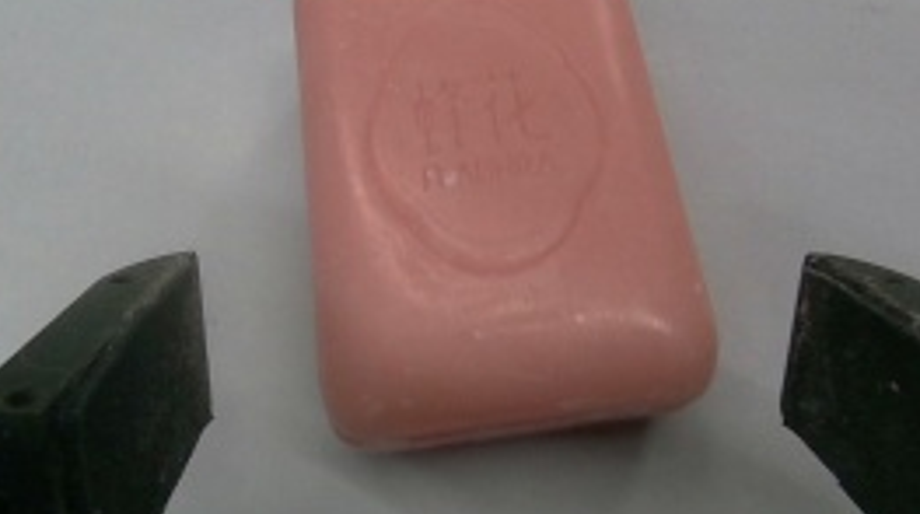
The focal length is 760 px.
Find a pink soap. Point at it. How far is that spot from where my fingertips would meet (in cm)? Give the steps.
Where the fingertips would meet: pixel (496, 299), depth ~ 11.2 cm
Pink soap: pixel (515, 319), depth ~ 9.6 cm
Ahead = object depth - fingertip depth = 9.6 - 11.2 = -1.6 cm
Right of the fingertips ~ 0.1 cm
Down from the fingertips ~ 0.2 cm
Distance = sqrt(ahead**2 + right**2 + down**2) = sqrt((-1.6)**2 + 0.1**2 + 0.2**2) = 1.6 cm
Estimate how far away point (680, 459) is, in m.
0.114
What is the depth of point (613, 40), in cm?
11.0
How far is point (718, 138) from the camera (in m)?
0.132
